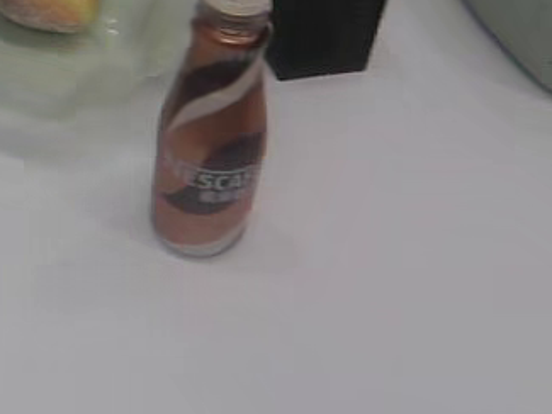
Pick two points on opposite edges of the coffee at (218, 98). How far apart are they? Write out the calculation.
Real size ≈ 4.8 cm
Edge pixels: (168, 94), (265, 102)
Size in pixels = √((265 - 168)² + (102 - 94)²) = 97 px
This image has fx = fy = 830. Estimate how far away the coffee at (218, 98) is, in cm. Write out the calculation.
Distance from the camera = focal length × real size / size in pixels = 830 × 4.8 / 97 = 41.1 cm
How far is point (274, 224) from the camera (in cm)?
50.2
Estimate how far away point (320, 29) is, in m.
0.575
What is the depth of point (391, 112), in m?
0.583
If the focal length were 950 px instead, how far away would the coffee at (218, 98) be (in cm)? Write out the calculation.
Distance from the camera = focal length × real size / size in pixels = 950 × 4.8 / 97 = 47.0 cm
